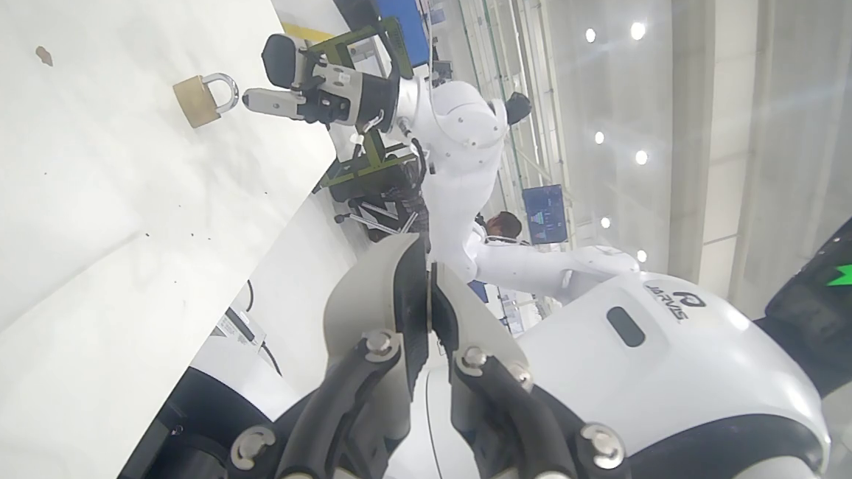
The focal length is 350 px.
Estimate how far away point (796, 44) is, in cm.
257.6
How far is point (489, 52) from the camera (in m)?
4.764
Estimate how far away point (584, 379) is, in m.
0.399
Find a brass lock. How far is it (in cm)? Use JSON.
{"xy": [194, 93], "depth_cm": 35.1}
